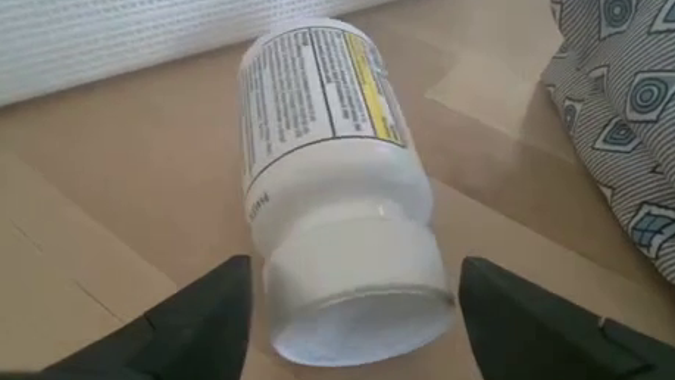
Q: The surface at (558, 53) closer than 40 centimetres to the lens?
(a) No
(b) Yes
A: (b)
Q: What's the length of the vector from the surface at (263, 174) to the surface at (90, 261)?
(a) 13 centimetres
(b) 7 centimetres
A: (b)
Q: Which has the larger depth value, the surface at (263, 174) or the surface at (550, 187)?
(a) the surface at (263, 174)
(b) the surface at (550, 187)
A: (b)
